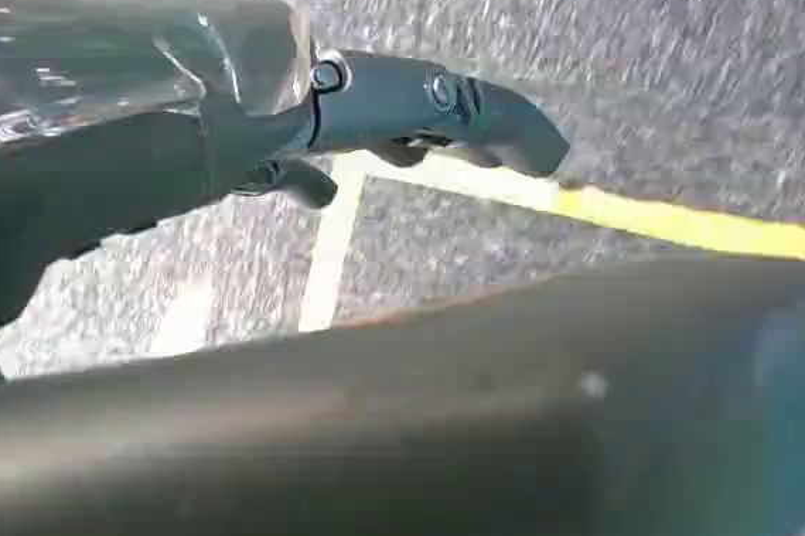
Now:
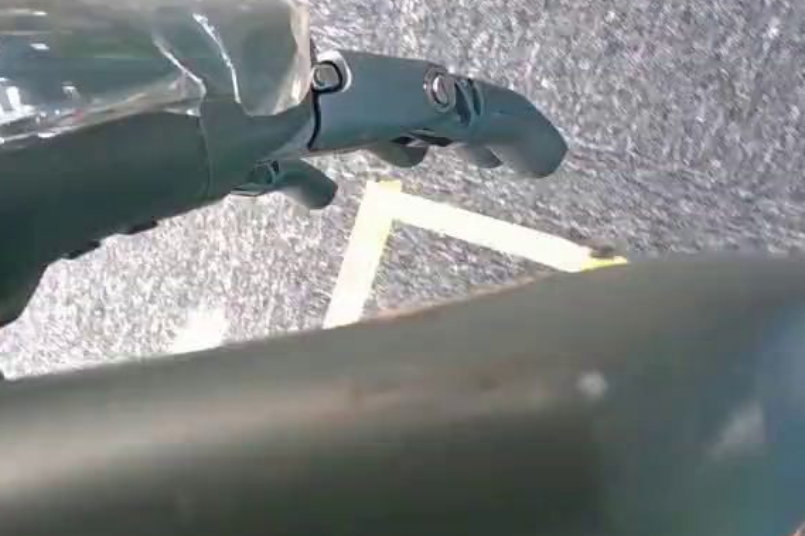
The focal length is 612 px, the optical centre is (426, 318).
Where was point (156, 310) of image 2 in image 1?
[146, 286]
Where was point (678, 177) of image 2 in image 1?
[638, 102]
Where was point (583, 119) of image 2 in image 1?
[541, 54]
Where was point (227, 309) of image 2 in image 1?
[213, 277]
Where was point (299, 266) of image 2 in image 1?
[279, 228]
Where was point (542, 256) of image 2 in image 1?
[511, 197]
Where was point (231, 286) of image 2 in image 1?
[216, 255]
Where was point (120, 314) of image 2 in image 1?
[113, 294]
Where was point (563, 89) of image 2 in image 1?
[520, 27]
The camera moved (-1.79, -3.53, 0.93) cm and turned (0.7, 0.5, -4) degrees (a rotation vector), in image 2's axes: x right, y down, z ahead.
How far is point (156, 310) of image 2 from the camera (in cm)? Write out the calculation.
Match in image 1: (146, 286)
Lens distortion: small
Without the rotation = (146, 286) rotated by (-0.7, -0.5, 4) degrees = (142, 274)
Disparity in y = 274 - 310 = -36 px
Pixels from centre = 274 - 318 = -44 px
Depth = (focal length * move down - pixels from centre * move ahead) / disparity = (612 * (-3.53) - (-44) * 0.93) / (-36) = (-2160.36 - (-40.92)) / (-36) = -2119.44 / (-36) = 58.9 cm
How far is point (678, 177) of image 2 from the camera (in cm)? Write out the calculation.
Match in image 1: (638, 102)
Lens distortion: small
Without the rotation = (638, 102) rotated by (-0.7, -0.5, 4) degrees = (645, 126)
Disparity in y = 126 - 177 = -51 px
Pixels from centre = 126 - 318 = -192 px
Depth = (focal length * move down - pixels from centre * move ahead) / disparity = (612 * (-3.53) - (-192) * 0.93) / (-51) = (-2160.36 - (-178.56)) / (-51) = -1981.8 / (-51) = 38.9 cm
